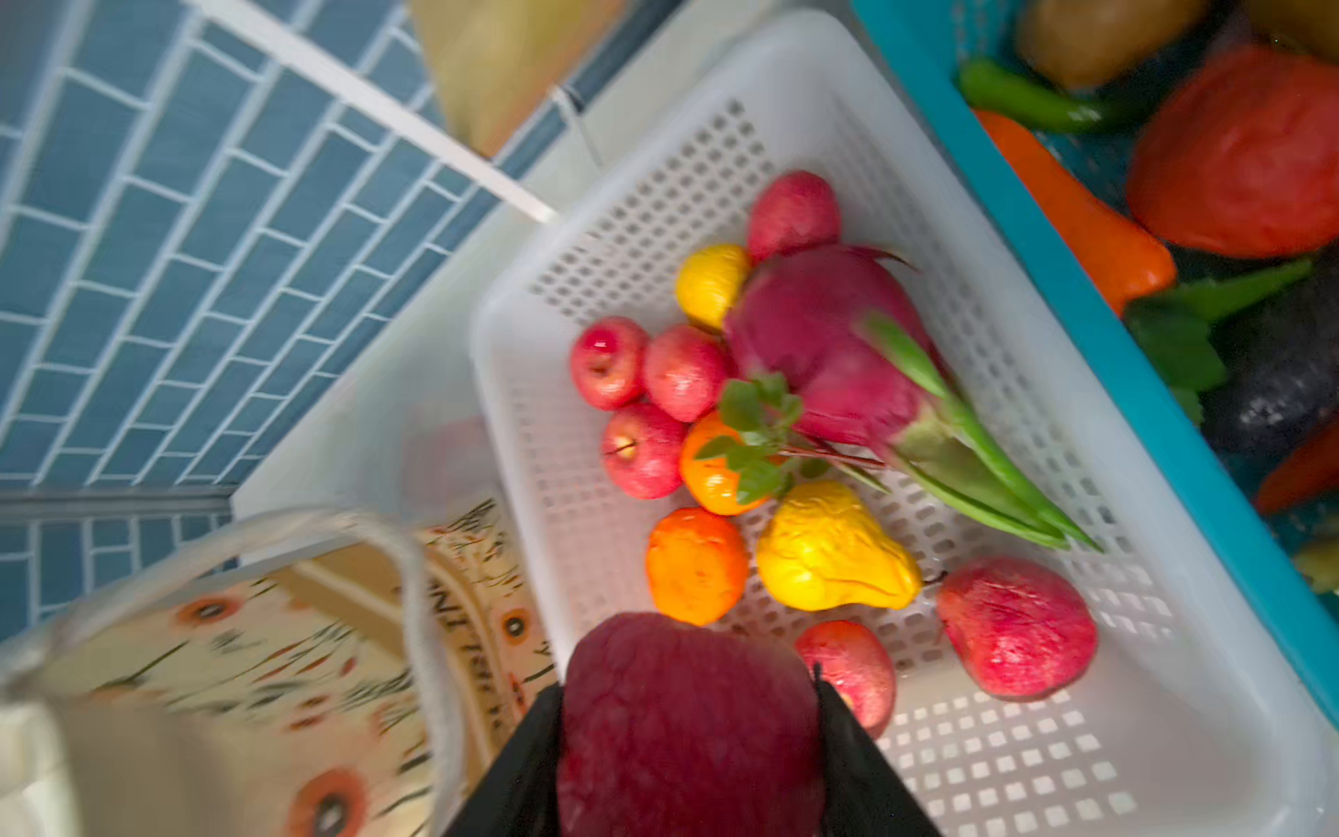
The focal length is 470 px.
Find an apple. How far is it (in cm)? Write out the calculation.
Location: (607, 358)
Endpoints: (602, 409), (612, 316)
Size in pixels = √((612 - 602)² + (409 - 316)²) = 94 px
Real size ≈ 6.1 cm
Depth = focal length × real size / size in pixels = 470 × 6.1 / 94 = 30.5 cm
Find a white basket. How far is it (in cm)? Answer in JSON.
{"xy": [1183, 742], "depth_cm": 16.4}
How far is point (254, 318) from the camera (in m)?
0.52
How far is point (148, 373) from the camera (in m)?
0.52
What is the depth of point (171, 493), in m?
0.69
